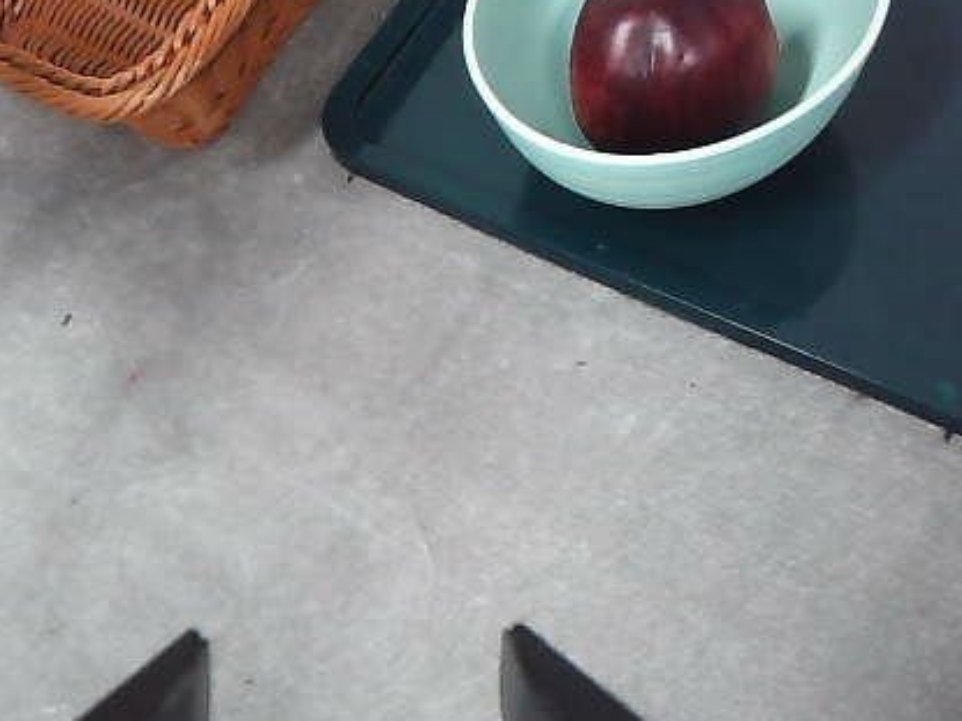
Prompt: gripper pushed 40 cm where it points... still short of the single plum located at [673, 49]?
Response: No.

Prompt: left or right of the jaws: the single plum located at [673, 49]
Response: The single plum located at [673, 49] lies to the gripper's right.

